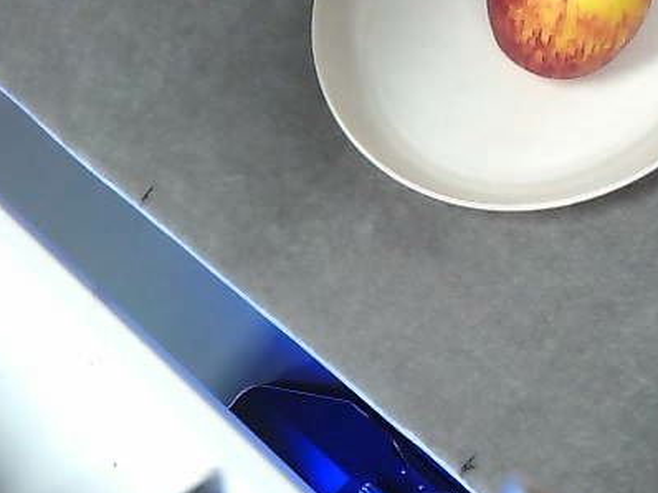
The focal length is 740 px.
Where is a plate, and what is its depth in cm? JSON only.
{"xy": [478, 133], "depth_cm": 35.6}
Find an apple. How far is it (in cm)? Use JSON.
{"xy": [562, 12], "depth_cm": 29.3}
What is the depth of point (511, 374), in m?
0.335
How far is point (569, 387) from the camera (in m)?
0.327
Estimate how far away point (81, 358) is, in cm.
40.9
